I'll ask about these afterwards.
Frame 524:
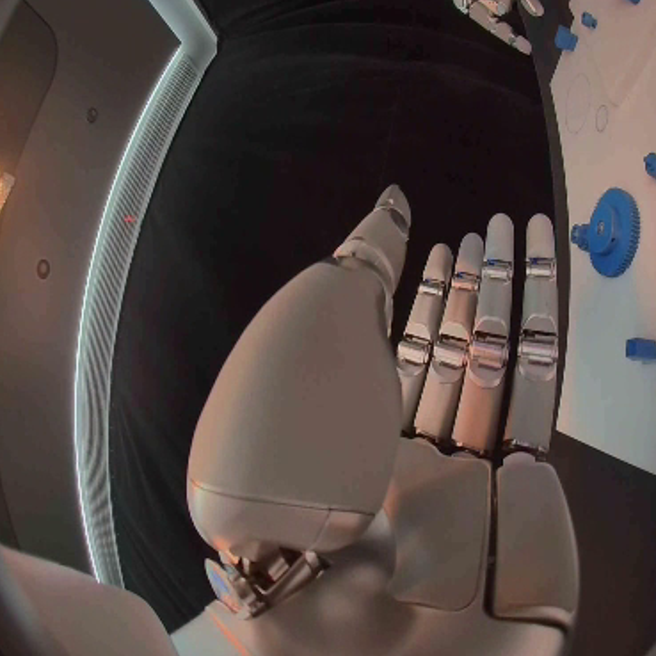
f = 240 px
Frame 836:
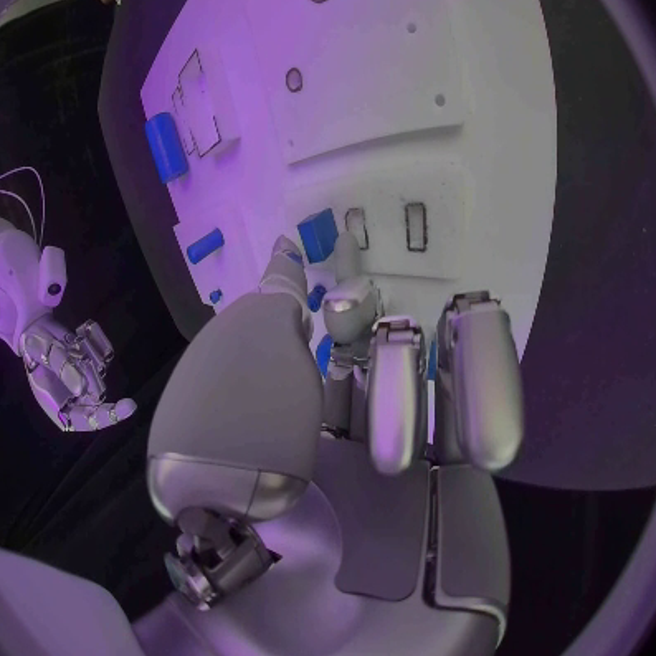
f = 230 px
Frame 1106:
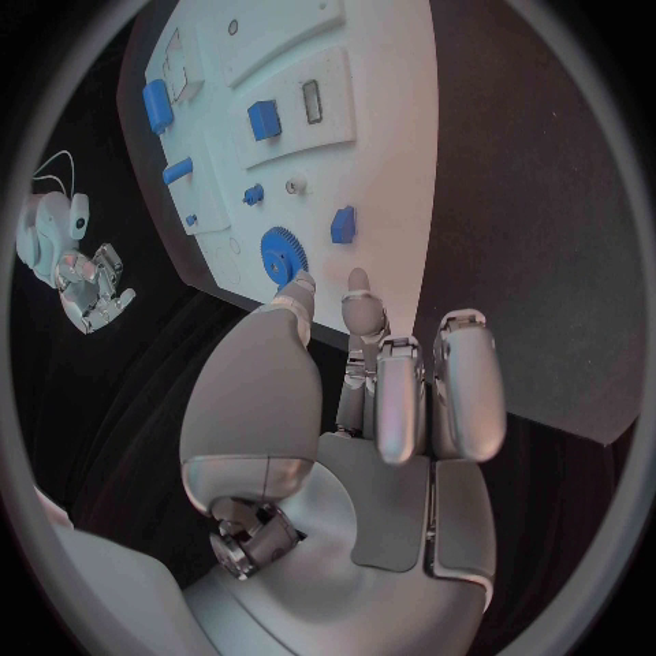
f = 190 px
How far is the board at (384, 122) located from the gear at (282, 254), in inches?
5.4 in
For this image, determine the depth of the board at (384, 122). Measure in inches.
3.5 in
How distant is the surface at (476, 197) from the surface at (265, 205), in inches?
7.4 in
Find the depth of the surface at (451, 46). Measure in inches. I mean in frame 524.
20.9 in
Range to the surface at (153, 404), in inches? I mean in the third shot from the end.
33.9 in
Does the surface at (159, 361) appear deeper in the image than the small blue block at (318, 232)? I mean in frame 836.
yes
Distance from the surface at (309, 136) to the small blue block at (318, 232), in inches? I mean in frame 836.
1.9 in
